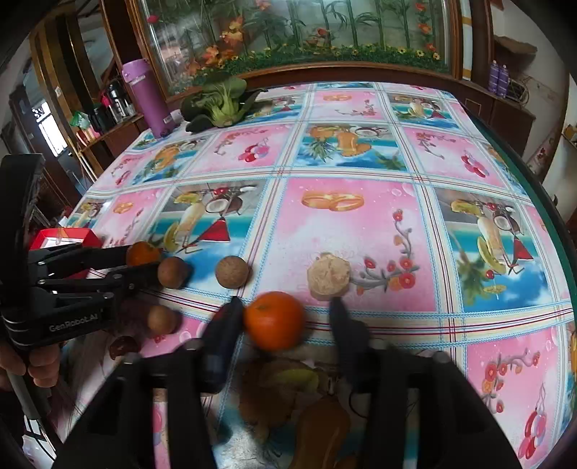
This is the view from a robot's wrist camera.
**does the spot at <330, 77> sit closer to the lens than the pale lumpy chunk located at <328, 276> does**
no

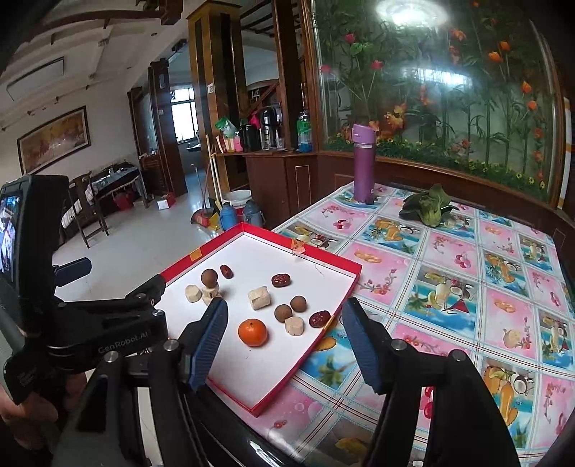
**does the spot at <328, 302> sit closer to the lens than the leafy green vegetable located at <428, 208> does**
yes

